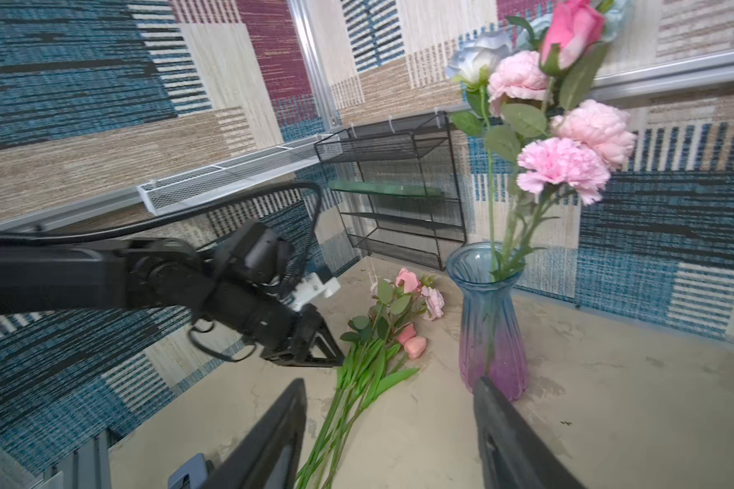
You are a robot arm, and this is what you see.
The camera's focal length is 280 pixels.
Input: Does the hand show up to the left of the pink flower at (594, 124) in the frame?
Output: Yes.
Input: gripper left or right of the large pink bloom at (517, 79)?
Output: Left.
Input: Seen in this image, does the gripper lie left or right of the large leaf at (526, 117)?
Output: Left.
